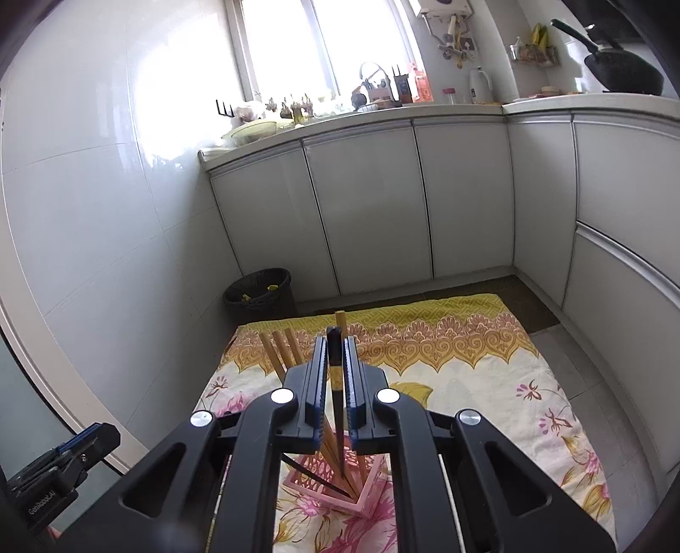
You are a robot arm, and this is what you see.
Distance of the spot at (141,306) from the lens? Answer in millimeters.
~528 mm

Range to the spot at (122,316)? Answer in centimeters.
~46 cm

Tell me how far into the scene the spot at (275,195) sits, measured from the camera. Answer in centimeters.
~93 cm

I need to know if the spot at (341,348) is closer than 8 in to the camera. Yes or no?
yes

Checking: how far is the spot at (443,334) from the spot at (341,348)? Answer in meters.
~0.39 m

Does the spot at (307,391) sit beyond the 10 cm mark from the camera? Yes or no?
no

